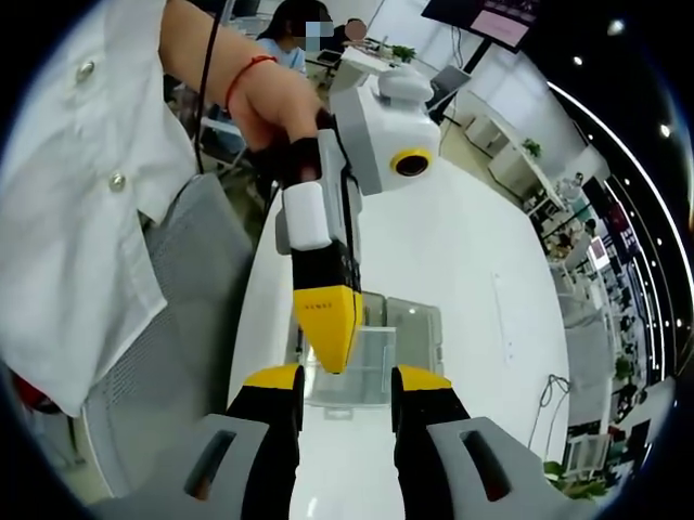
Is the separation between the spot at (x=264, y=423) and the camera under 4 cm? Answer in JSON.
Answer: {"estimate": false}
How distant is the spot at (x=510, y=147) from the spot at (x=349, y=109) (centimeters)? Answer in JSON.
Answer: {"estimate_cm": 412.4}
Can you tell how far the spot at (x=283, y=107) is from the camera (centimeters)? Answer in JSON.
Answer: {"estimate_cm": 11.7}
